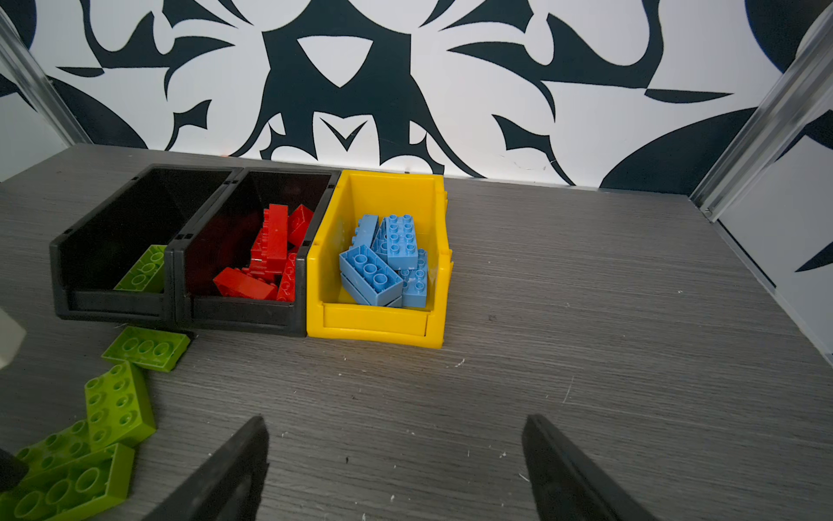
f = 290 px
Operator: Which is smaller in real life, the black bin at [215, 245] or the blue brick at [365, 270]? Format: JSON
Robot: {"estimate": "blue brick"}
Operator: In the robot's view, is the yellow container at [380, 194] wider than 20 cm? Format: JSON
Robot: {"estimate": false}
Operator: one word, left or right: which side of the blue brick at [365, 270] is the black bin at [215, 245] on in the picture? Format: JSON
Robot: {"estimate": "left"}
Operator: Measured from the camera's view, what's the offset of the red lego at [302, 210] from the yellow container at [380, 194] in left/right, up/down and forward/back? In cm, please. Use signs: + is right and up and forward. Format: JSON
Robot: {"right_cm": -8.6, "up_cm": -2.2, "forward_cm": -2.0}
